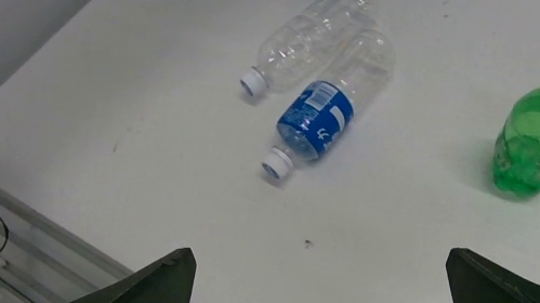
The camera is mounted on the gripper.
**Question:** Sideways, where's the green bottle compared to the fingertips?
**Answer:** right: 7.3 in

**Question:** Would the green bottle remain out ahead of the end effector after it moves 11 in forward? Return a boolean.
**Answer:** false

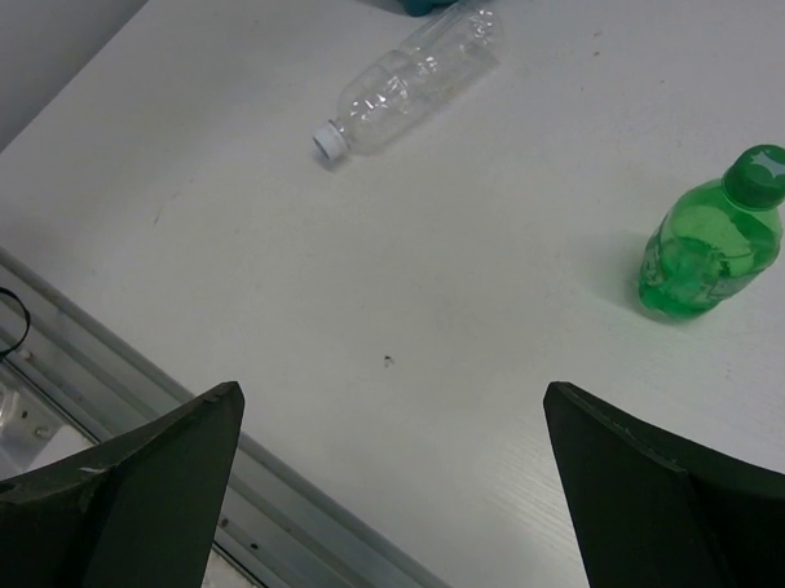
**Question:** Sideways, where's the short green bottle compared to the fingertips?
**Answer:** right: 7.6 in

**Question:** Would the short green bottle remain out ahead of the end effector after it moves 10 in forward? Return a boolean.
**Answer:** false

